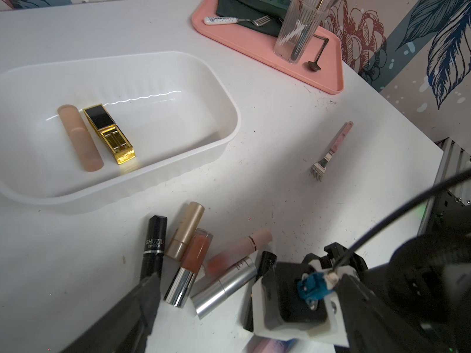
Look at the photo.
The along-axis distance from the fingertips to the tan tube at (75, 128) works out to 17.6 centimetres.
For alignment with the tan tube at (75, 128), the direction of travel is left.
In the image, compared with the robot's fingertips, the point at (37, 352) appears lower.
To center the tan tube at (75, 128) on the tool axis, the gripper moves 21.2 centimetres left and 2.4 centimetres up.
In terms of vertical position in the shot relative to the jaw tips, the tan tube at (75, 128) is further up.
